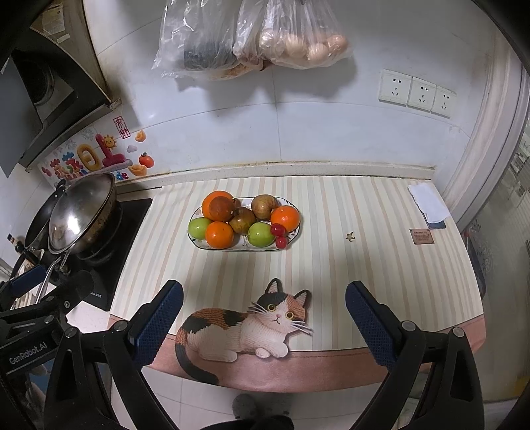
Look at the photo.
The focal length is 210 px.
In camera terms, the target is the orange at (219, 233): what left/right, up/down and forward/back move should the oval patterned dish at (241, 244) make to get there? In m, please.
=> left by 0.043, up by 0.026, back by 0.045
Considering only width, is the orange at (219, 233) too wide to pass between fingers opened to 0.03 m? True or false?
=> True
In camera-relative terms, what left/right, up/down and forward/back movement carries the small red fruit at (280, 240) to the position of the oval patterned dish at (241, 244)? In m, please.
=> left by 0.085, down by 0.012, forward by 0.053
